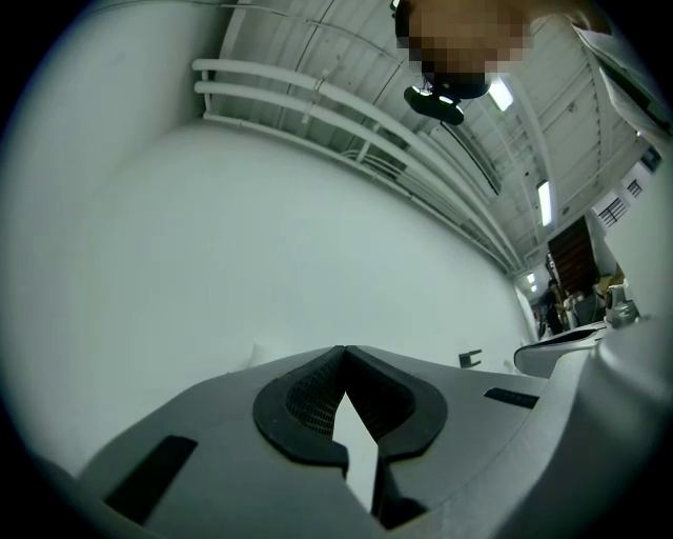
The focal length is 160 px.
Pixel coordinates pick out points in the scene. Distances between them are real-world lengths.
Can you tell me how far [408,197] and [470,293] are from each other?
3.571 ft

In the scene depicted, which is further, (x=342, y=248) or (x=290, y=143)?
(x=290, y=143)

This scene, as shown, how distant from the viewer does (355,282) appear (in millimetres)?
684

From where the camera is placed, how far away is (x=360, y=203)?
1034 millimetres

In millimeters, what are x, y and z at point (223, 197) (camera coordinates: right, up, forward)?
(-518, 321, 588)

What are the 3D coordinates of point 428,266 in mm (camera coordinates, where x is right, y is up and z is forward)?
(635, 13, 1035)

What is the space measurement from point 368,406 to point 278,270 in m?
0.536

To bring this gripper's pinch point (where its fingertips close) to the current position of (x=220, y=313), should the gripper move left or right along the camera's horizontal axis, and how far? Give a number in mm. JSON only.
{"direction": "left", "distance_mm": 358}

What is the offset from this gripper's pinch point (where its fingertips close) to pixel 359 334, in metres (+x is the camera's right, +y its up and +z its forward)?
(0.069, -0.194, 0.460)

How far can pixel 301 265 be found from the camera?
1.985 ft

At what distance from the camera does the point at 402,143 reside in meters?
1.244

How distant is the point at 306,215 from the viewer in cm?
75.5

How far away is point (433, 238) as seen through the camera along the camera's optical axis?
1330 millimetres

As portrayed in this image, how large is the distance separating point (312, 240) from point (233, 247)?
0.325m

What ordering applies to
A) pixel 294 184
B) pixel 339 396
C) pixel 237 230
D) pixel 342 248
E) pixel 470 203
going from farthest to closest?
pixel 470 203
pixel 294 184
pixel 342 248
pixel 237 230
pixel 339 396

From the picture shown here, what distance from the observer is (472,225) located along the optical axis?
5.879ft

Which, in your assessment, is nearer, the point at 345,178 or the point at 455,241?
the point at 345,178

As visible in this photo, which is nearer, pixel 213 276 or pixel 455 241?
pixel 213 276

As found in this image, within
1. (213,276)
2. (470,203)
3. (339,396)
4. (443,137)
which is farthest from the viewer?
(470,203)

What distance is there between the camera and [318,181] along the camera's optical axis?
3.128 feet

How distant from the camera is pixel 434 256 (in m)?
1.166

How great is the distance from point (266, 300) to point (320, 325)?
0.198 meters

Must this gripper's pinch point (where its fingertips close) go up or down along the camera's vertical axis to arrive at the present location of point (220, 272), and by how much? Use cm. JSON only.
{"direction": "up", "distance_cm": 4.2}

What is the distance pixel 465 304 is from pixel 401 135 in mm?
1428

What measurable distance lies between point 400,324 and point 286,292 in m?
0.514

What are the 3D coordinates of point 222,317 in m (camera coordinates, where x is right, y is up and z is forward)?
(-0.341, -0.143, 0.395)

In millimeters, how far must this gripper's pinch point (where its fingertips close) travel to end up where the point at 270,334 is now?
418
